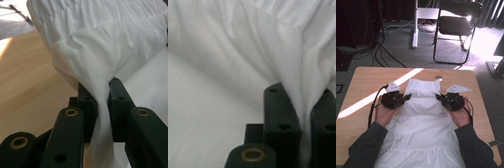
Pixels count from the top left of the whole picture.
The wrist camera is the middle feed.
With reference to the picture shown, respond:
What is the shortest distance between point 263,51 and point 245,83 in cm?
1.6

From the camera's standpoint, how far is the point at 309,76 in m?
0.10

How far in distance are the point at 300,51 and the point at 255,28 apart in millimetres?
19

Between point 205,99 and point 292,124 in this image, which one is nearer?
point 292,124

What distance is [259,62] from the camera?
10.8 cm

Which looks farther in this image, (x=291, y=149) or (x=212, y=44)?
(x=212, y=44)

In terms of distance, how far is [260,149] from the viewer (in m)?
0.07

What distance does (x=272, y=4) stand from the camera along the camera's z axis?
0.10 m

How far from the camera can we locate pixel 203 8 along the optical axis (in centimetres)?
11.7

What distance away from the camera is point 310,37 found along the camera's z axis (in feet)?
0.33

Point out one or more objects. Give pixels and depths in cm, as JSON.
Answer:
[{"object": "shirred white fabric", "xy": [236, 33], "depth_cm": 11.0}]

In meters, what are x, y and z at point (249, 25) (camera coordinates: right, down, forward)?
(-0.001, -0.020, 0.106)

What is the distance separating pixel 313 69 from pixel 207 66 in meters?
0.05

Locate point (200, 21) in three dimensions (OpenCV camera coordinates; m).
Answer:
(-0.020, -0.024, 0.117)

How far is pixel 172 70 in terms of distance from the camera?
14.0cm

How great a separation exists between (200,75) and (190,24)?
0.082ft

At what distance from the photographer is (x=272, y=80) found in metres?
0.11
